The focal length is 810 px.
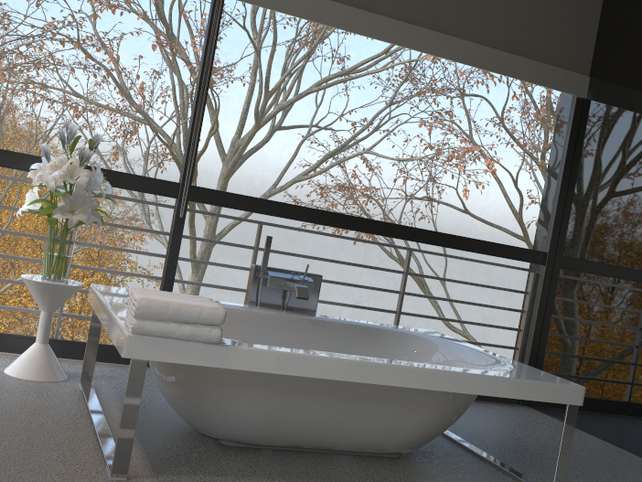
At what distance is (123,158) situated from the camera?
20.2 m

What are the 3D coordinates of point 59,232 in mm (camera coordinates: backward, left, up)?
(-3984, 1279, 40)

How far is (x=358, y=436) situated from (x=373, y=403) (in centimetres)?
20

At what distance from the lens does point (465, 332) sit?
66.9ft

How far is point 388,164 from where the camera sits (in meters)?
6.92

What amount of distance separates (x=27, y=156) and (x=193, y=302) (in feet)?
6.52

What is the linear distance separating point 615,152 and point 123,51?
12.2 ft

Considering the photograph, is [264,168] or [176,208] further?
[264,168]

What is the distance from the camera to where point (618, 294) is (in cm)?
501

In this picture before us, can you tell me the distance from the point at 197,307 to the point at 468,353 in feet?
5.74

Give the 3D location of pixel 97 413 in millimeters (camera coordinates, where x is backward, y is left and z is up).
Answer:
(-3482, 956, -739)

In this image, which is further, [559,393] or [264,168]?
[264,168]

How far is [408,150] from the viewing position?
22.9 ft

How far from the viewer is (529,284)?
9661 millimetres

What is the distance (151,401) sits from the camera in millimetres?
3943

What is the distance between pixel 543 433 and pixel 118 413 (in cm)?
256

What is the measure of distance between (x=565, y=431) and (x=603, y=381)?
1.73 m

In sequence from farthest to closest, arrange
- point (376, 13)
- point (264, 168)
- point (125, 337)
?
point (264, 168) > point (376, 13) > point (125, 337)

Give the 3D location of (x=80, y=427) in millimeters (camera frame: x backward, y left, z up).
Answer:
(-3312, 976, -759)

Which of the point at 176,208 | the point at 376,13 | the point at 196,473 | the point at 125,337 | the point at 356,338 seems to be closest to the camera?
the point at 125,337

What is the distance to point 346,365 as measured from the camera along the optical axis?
305 cm

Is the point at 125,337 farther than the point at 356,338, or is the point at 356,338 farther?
the point at 356,338

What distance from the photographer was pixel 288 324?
4170 mm
